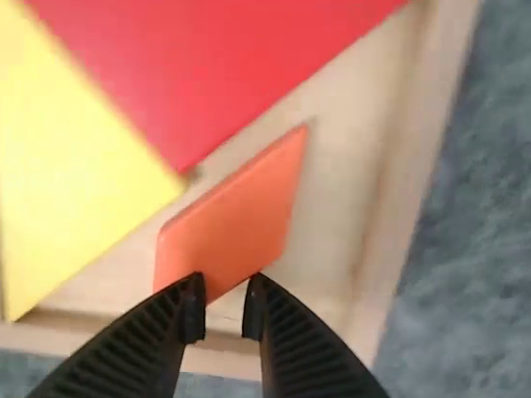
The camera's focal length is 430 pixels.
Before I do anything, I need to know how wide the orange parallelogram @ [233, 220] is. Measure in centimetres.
I'd put it at 3 centimetres.
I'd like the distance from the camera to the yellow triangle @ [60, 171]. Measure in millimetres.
It's 115 millimetres away.
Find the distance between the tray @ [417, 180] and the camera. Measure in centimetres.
12 centimetres from the camera.
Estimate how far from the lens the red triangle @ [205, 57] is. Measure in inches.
I'd estimate 4 inches.
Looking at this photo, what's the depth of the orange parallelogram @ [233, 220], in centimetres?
It's roughly 12 centimetres from the lens.
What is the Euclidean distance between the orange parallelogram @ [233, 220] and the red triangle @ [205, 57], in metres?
About 0.04 metres, straight-line.
